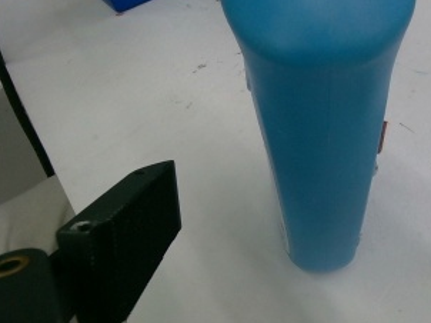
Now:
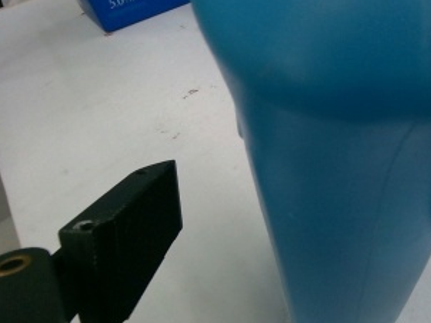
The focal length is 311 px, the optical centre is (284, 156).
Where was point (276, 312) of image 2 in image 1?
[276, 240]
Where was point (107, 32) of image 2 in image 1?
[118, 12]
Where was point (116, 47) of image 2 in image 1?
[128, 26]
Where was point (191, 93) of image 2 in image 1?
[200, 68]
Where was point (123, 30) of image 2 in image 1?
[133, 10]
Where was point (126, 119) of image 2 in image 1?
[143, 91]
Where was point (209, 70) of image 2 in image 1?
[215, 47]
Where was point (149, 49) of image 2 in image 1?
[158, 28]
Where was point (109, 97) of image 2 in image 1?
[126, 73]
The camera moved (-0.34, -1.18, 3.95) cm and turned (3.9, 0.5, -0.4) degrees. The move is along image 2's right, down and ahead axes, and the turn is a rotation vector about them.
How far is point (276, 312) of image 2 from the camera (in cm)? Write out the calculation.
In image 1: (276, 240)
Lens distortion: small
Corrected for the turn = (276, 240) rotated by (-3.9, -0.5, 0.4) degrees = (272, 263)
Shift in y = 263 - 312 = -49 px
Pixels from centre = 263 - 156 = 107 px
Depth = (focal length * move down - pixels from centre * move ahead) / shift = (311 * (-1.18) - 107 * 3.95) / (-49) = (-366.98 - 422.65) / (-49) = -789.63 / (-49) = 16.1 cm
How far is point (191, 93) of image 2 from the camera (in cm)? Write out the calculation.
In image 1: (200, 68)
Lens distortion: small
Corrected for the turn = (200, 68) rotated by (-3.9, -0.5, 0.4) degrees = (199, 90)
Shift in x = 199 - 191 = 8 px, too small to triangulate
Estimated depth ~ 29.2 cm
